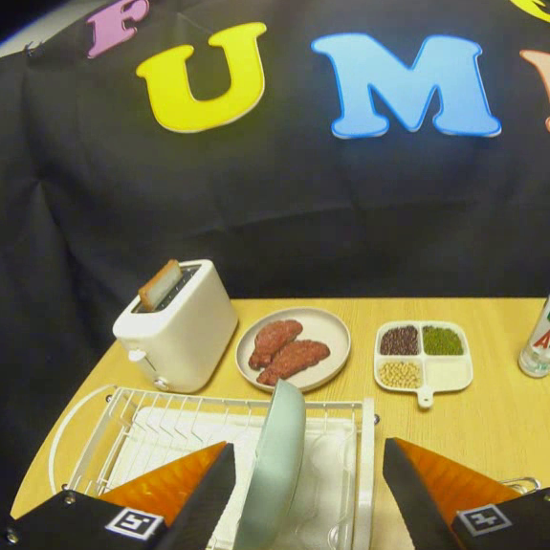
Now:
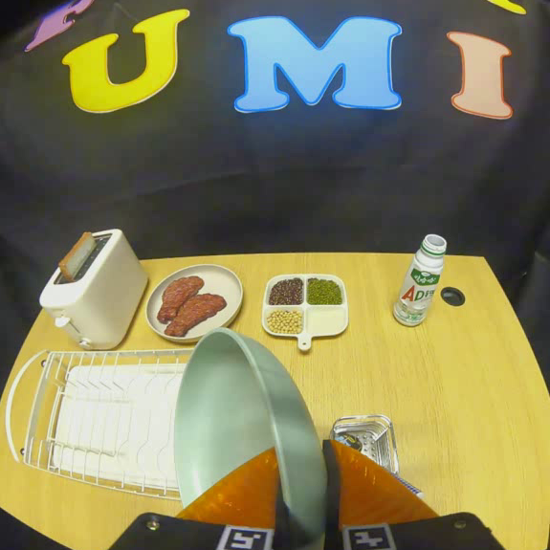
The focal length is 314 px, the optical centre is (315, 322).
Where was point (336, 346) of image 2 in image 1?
[459, 402]
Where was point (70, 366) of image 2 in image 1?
[140, 406]
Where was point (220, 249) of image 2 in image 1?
[321, 292]
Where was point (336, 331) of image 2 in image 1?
[460, 385]
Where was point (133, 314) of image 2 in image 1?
[220, 356]
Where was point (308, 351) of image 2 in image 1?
[429, 408]
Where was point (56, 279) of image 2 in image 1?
[135, 308]
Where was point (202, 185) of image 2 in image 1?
[301, 219]
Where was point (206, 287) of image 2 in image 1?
[305, 332]
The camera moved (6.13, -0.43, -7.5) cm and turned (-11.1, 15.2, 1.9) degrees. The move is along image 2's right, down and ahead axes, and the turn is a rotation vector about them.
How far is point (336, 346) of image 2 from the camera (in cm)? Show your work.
Same point in image 1: (459, 402)
Lens distortion: too large to triangulate
Depth ≈ 54.3 cm
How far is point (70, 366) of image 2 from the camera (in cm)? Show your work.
Same point in image 1: (140, 406)
Lens distortion: too large to triangulate
Depth ≈ 46.7 cm
